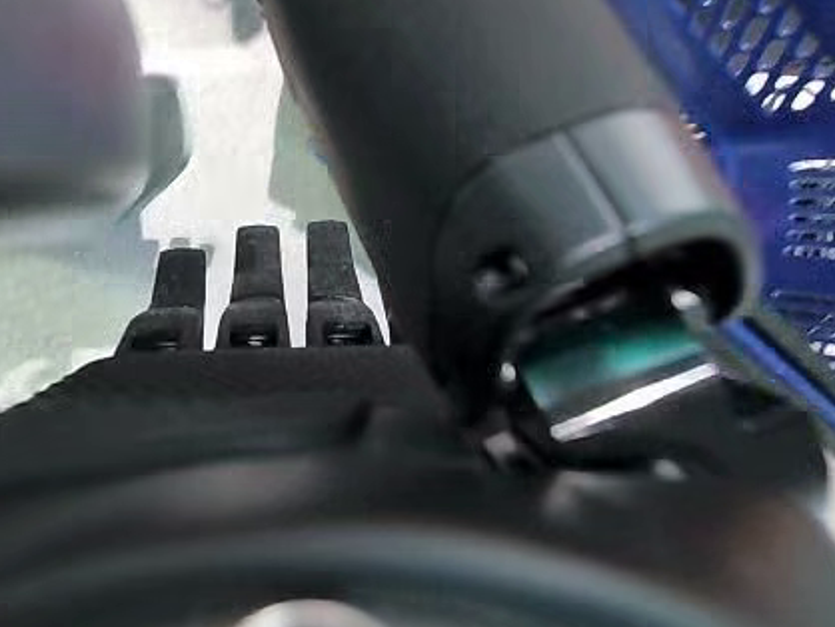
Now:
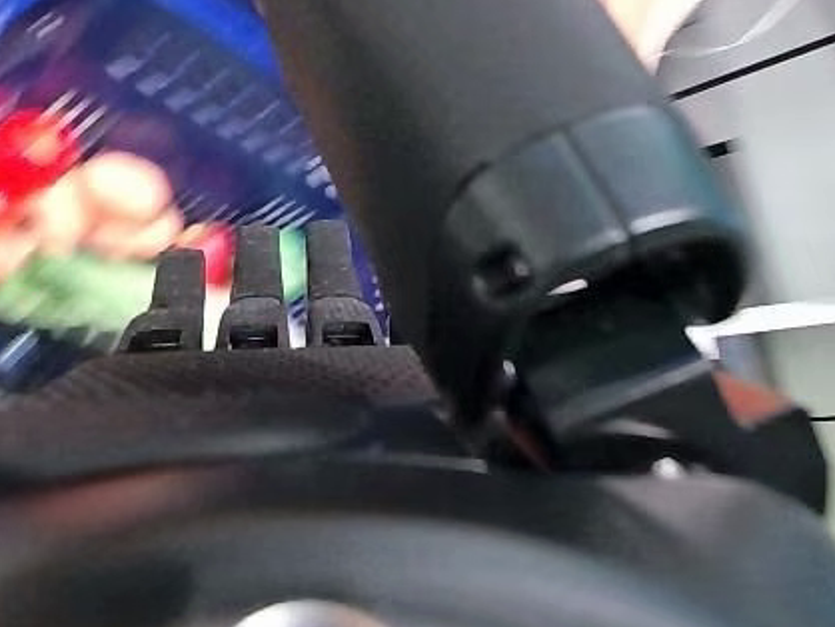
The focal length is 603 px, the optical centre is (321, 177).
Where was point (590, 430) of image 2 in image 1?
on the gripper
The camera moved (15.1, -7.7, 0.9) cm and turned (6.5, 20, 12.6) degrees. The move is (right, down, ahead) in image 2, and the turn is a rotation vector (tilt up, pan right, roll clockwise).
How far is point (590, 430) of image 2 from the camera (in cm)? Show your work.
In image 1: it moves with the camera, so can't triangulate
Depth by eye ≈ 5.5 cm
